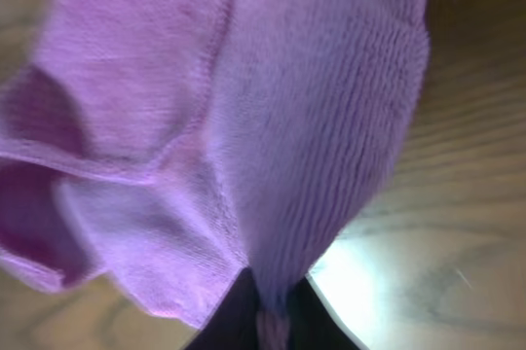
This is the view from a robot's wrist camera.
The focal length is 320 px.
TCP to the cloth at (176, 154), side/vertical/depth components? No need to be exact. -> left: 4 centimetres, up: 2 centimetres, forward: 7 centimetres
